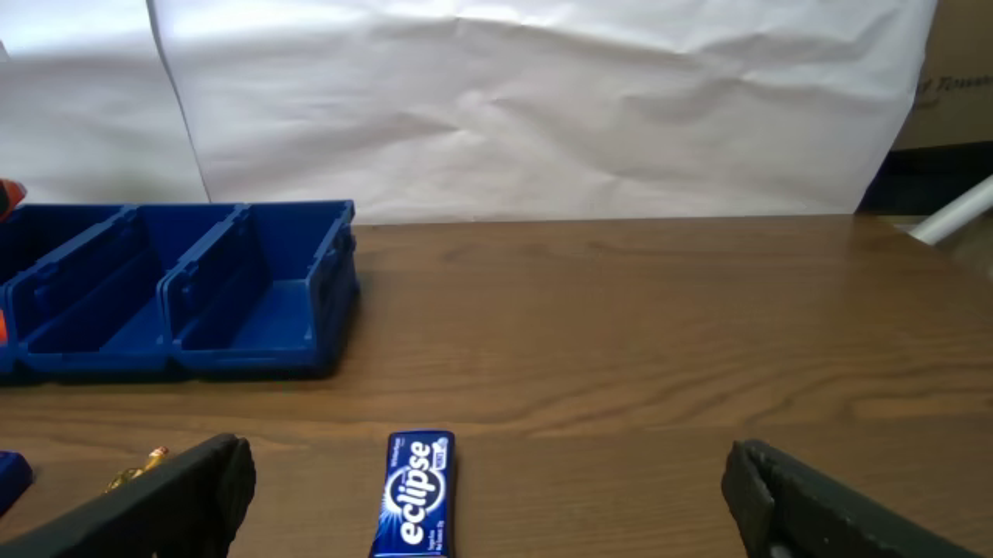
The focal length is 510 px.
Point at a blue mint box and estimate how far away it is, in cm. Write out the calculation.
Pixel: (419, 489)
Edge pixels: (384, 493), (452, 495)
Size in pixels = sqrt((452 - 384)^2 + (495 - 493)^2) = 68 px
Actual size ≈ 3.5 cm
Distance from the camera = focal length * actual size / size in pixels = 510 * 3.5 / 68 = 26.2 cm
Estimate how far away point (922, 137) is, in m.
0.65
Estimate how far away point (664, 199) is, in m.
0.62
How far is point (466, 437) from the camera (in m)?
0.32
